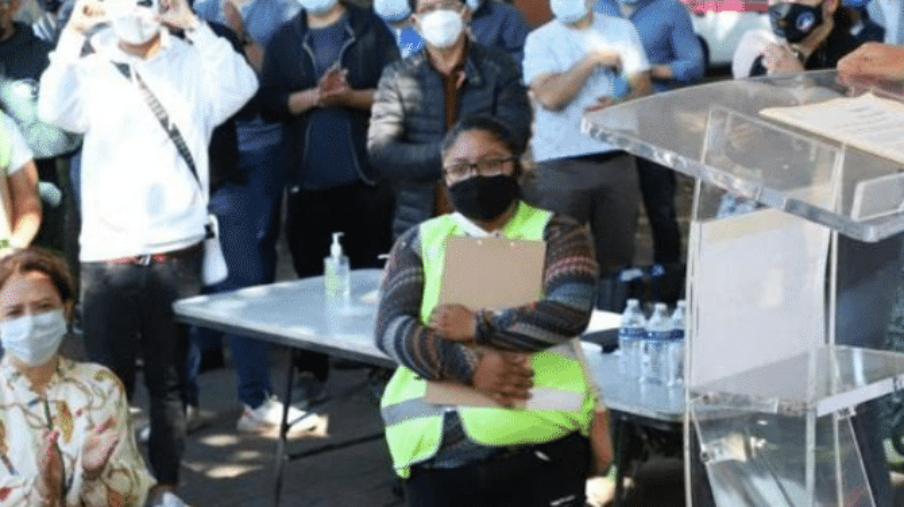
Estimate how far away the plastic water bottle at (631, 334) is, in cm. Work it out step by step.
Edges: (635, 298), (627, 378)
Actual span ≈ 26.3 cm
Apparent span = sqrt((635 - 627)^2 + (378 - 298)^2) = 80 px
Focal length ≈ 1940 px
Distance from the camera = focal length * actual span / apparent span = 1940 * 26.3 / 80 = 637.8 cm
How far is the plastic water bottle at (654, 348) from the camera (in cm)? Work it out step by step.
Edges: (660, 302), (653, 383)
Actual span ≈ 26.4 cm
Apparent span = sqrt((660 - 653)^2 + (383 - 302)^2) = 81 px
Distance from the camera = focal length * actual span / apparent span = 1940 * 26.4 / 81 = 632.3 cm
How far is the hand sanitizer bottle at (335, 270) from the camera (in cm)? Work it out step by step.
Edges: (337, 231), (337, 309)
Actual span ≈ 29.6 cm
Apparent span = 309 - 231 = 78 px
Distance from the camera = focal length * actual span / apparent span = 1940 * 29.6 / 78 = 736.2 cm
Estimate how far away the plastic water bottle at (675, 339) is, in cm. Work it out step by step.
Edges: (678, 301), (674, 387)
Actual span ≈ 28.0 cm
Apparent span = sqrt((678 - 674)^2 + (387 - 301)^2) = 86 px
Distance from the camera = focal length * actual span / apparent span = 1940 * 28.0 / 86 = 631.6 cm
